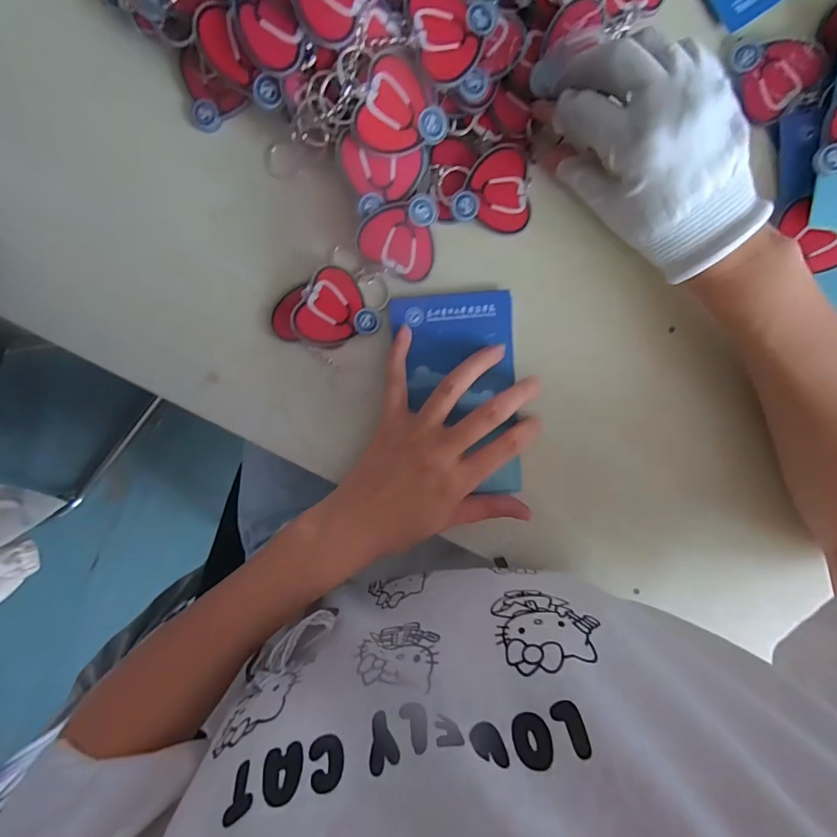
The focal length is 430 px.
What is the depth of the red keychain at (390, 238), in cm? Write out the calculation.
Edges: (404, 203), (404, 280)
Real size: about 5.0 cm
Size in pixels = 280 - 203 = 77 px
Depth = focal length * real size / size in pixels = 430 * 5.0 / 77 = 27.9 cm
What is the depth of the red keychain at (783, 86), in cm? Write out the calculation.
Edges: (726, 65), (829, 65)
Real size: about 6.5 cm
Size in pixels = 829 - 726 = 103 px
Depth = focal length * real size / size in pixels = 430 * 6.5 / 103 = 27.1 cm
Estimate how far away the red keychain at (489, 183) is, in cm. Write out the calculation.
Edges: (503, 143), (503, 234)
Real size: about 5.9 cm
Size in pixels = 234 - 143 = 91 px
Depth = focal length * real size / size in pixels = 430 * 5.9 / 91 = 27.9 cm
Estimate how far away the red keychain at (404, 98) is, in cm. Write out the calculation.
Edges: (393, 53), (393, 154)
Real size: about 6.0 cm
Size in pixels = 154 - 53 = 101 px
Depth = focal length * real size / size in pixels = 430 * 6.0 / 101 = 25.5 cm
